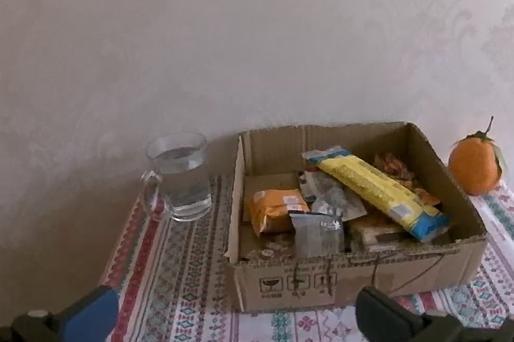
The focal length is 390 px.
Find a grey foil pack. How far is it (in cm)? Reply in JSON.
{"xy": [314, 232], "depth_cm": 37.8}
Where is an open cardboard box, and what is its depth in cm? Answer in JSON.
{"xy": [351, 276], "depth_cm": 33.0}
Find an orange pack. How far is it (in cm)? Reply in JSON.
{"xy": [275, 209], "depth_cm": 42.5}
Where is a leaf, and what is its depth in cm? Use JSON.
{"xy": [500, 157], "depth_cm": 44.3}
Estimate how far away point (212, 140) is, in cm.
55.2
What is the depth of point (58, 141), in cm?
56.1
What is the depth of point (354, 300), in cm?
35.2
